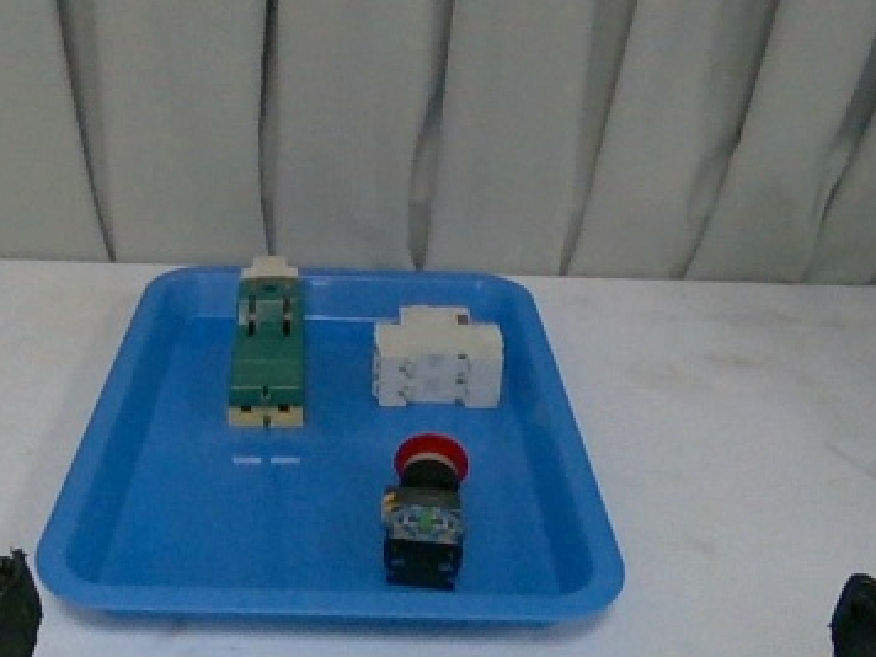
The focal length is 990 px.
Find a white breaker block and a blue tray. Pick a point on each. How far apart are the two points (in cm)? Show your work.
White breaker block: pixel (436, 355), depth ≈ 57.6 cm
Blue tray: pixel (190, 515), depth ≈ 50.3 cm
Difference across the image ≈ 15.7 cm
Depth difference = 57.6 - 50.3 = 7.3 cm
Total distance = √(difference across the image² + depth difference²) = √(15.7² + 7.3²) = 17.3 cm
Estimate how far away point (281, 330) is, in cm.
60.1
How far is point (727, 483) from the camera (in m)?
0.537
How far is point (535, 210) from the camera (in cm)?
70.9
